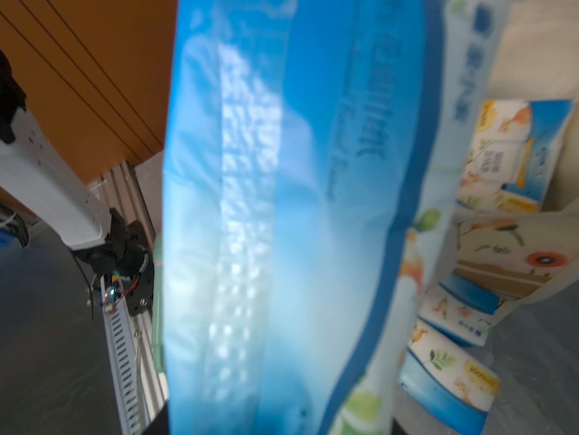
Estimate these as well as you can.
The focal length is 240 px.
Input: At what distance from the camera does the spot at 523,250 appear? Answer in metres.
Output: 0.231
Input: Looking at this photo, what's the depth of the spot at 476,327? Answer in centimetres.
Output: 29.0
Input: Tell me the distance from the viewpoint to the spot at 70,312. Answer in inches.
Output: 18.7
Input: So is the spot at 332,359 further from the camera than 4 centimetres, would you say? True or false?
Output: true
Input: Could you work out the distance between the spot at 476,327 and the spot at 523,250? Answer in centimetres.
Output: 10.6
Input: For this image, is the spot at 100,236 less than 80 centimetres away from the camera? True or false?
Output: true
